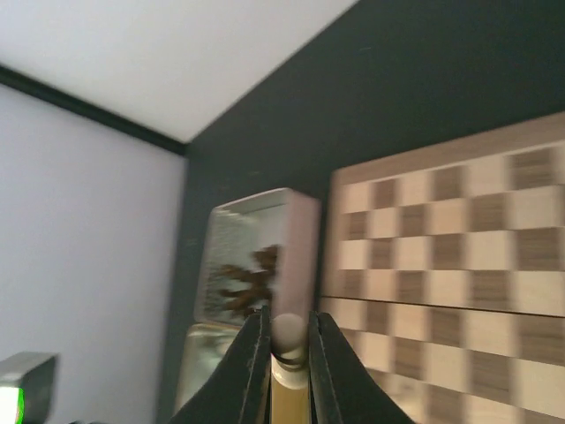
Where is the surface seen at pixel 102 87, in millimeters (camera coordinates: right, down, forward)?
(-367, -260, 713)

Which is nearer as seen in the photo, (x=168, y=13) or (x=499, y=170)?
(x=499, y=170)

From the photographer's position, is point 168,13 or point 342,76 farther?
point 168,13

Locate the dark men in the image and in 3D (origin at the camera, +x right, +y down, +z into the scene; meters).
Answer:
(256, 291), at (-0.029, 0.103, 0.454)

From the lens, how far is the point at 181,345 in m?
0.606

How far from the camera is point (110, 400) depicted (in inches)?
25.32

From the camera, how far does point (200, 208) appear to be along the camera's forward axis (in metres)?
0.695

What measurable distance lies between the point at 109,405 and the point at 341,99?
674 millimetres

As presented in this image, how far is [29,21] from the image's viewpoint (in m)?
0.570

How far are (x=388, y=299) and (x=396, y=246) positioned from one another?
4.8 centimetres

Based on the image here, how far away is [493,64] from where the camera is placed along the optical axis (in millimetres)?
318

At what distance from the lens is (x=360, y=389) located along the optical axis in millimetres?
56

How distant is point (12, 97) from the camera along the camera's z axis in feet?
2.205

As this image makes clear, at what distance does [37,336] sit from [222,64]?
59.2 cm

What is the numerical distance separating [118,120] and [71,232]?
278 mm

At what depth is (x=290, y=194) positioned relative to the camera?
41.2cm

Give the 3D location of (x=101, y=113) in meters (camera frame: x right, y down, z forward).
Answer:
(-0.396, -0.222, 0.767)

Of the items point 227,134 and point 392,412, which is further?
point 227,134
